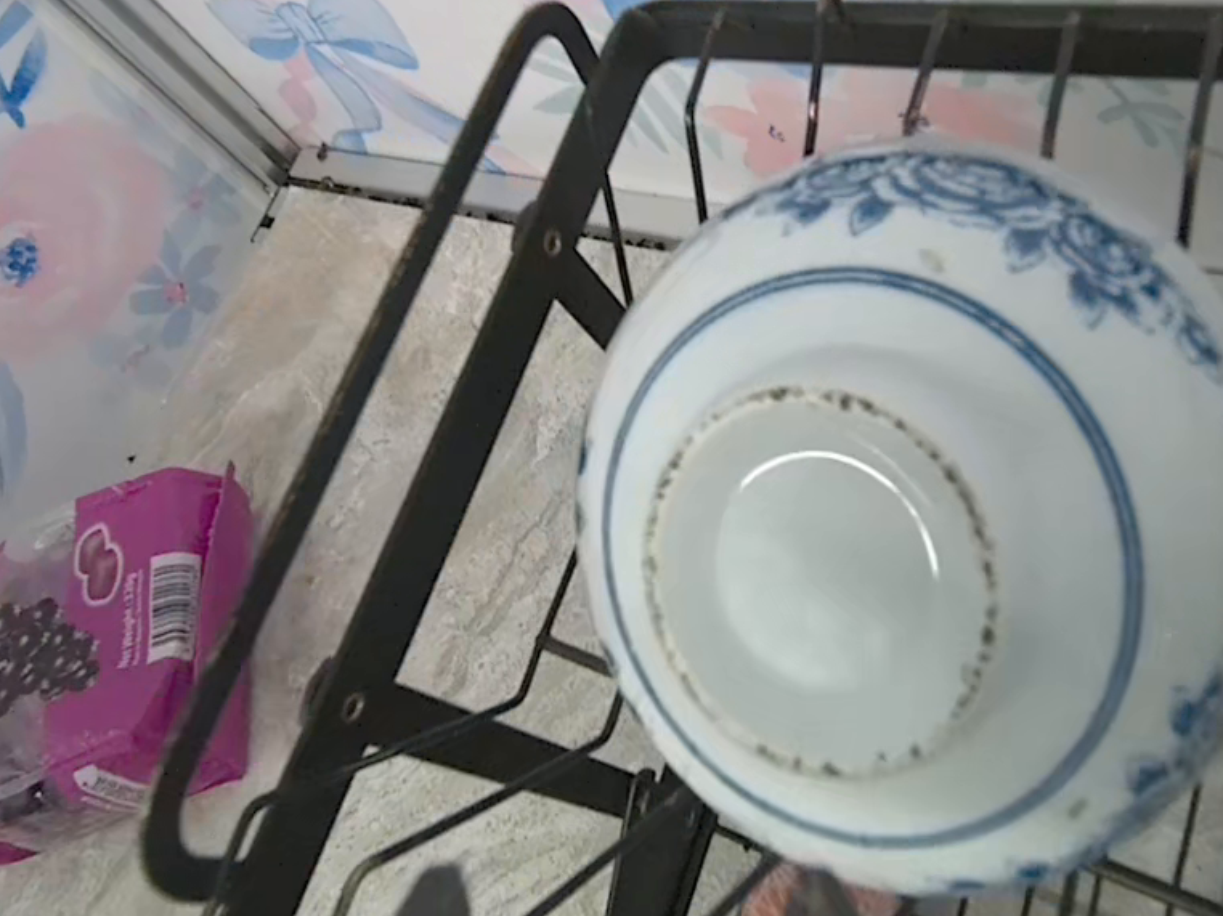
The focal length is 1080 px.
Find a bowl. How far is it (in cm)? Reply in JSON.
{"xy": [933, 477], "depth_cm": 13.6}
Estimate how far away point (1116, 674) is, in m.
0.134
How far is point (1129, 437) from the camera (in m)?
0.134
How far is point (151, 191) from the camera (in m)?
0.673
